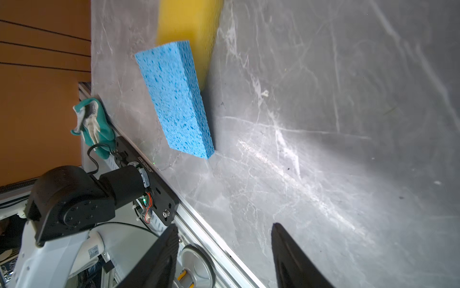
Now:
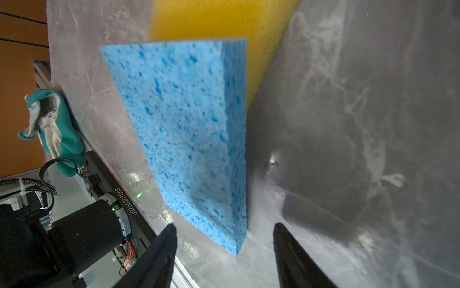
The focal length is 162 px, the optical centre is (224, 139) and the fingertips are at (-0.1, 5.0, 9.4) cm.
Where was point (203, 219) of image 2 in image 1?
[189, 141]
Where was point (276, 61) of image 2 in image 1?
[214, 51]
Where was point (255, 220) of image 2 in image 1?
[218, 142]
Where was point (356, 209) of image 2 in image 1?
[256, 114]
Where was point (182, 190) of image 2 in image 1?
[176, 125]
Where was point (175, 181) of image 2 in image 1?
[172, 120]
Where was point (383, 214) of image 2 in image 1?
[265, 112]
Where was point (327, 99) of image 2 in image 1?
[236, 64]
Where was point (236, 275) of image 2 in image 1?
[214, 185]
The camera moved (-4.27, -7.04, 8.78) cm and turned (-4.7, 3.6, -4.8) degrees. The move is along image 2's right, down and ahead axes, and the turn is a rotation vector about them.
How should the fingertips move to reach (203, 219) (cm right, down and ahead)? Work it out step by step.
Same point in image 1: (189, 141)
Lens distortion: small
Without the rotation = (189, 141) rotated by (4.7, -3.6, 4.8) degrees = (179, 124)
Disparity in y = 124 − 219 = -95 px
Pixels from centre = 124 − 139 = -15 px
Depth = (focal length × move down − pixels from centre × move ahead) / disparity = (162 × (-7.04) − (-15) × 8.78) / (-95) = (-1140.48 − (-131.7)) / (-95) = -1008.78 / (-95) = 10.6 cm
Right of the camera ≈ -1.4 cm
Down from the camera ≈ 4.9 cm
Offset = (right, down, depth) − fingertips = (-1.4, 4.9, 10.6) − (-0.1, 5.0, 9.4) = (-1.3, -0.1, 1.2) cm
Between the fingers? maybe
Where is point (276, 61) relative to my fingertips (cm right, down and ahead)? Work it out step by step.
Same point in image 1: (214, 51)
Lens distortion: small
Without the rotation = (214, 51) rotated by (4.7, -3.6, 4.8) degrees = (211, 31)
Disparity in x = 211 − 276 = -65 px
Pixels from centre = 211 − 224 = -13 px
Depth = (focal length × move right − pixels from centre × move ahead) / disparity = (162 × (-4.27) − (-13) × 8.78) / (-65) = (-691.74 − (-114.14)) / (-65) = -577.6 / (-65) = 8.9 cm
Right of the camera ≈ 2.9 cm
Down from the camera ≈ -4.0 cm
Offset = (right, down, depth) − fingertips = (2.9, -4.0, 8.9) − (-0.1, 5.0, 9.4) = (3.0, -9.0, -0.5) cm
Between the fingers? no
